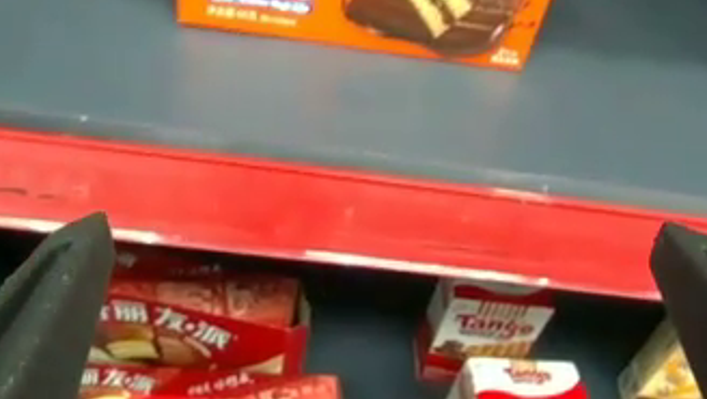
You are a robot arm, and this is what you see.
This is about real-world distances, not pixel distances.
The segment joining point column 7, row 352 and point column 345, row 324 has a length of 66 cm.
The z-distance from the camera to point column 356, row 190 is 30 cm.
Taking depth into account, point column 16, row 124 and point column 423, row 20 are 19 cm apart.
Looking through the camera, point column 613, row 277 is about 33 cm away.
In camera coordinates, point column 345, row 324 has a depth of 74 cm.
